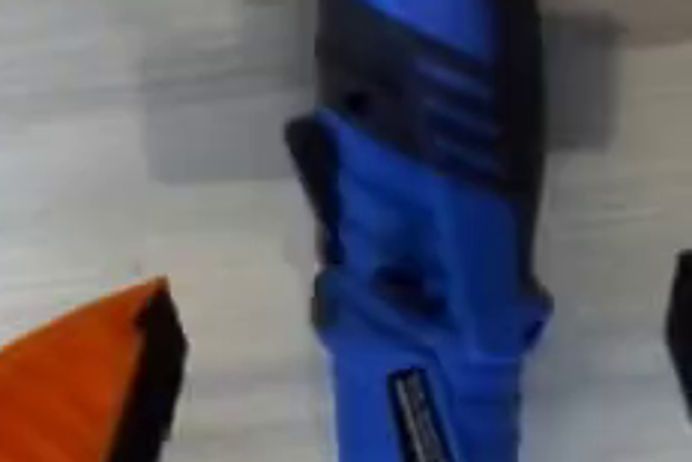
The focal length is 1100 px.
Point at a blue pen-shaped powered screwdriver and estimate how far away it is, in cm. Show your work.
Location: (417, 310)
Edges: (319, 236), (534, 228)
Size in the image = √((534 - 319)² + (236 - 228)²) = 215 px
Physical size ≈ 4.8 cm
Distance = focal length · physical size / size in the image = 1100 · 4.8 / 215 = 24.6 cm
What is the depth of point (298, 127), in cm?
24.0
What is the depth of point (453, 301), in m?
0.24
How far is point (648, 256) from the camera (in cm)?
29.9
